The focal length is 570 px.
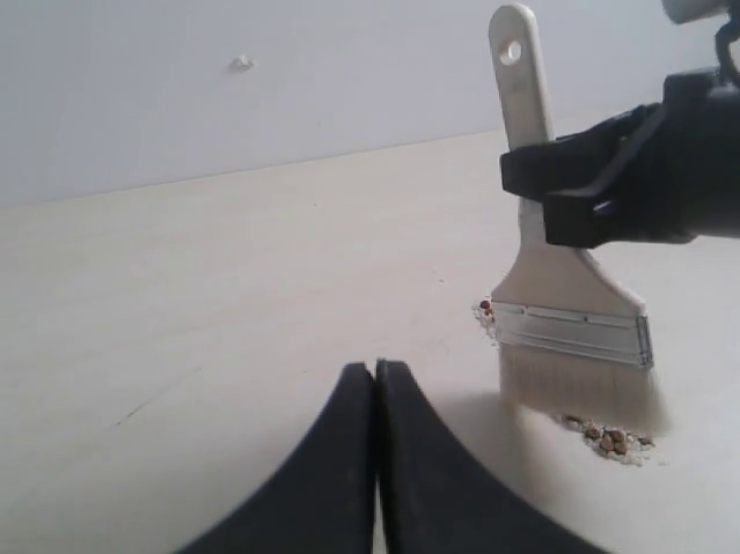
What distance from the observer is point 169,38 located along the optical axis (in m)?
0.609

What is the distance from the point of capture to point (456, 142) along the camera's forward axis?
78.0cm

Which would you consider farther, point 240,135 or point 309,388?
point 240,135

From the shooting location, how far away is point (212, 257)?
1.750 ft

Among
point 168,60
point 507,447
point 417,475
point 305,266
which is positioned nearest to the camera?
point 417,475

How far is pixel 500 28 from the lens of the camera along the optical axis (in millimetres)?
241

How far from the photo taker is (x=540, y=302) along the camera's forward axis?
27.3 cm

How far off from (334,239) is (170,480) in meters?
0.285

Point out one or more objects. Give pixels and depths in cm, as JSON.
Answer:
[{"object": "ferrule", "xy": [573, 331], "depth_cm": 26.6}, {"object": "tabletop", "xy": [233, 289], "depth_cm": 48.8}, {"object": "beans", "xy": [609, 440], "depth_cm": 34.5}]

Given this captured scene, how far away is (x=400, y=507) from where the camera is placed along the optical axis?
0.234ft

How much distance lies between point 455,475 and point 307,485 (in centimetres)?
1.9

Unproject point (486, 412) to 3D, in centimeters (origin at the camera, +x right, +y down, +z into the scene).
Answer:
(7.4, 8.5, 36.5)

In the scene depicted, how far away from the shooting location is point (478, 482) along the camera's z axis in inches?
2.93

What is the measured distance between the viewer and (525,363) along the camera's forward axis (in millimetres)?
294

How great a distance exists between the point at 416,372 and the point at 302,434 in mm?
89

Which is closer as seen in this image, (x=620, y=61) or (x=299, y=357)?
(x=299, y=357)

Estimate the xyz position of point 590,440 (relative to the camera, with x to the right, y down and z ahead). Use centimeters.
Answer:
(13.0, 9.6, 34.5)

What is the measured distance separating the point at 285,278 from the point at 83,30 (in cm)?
34.1
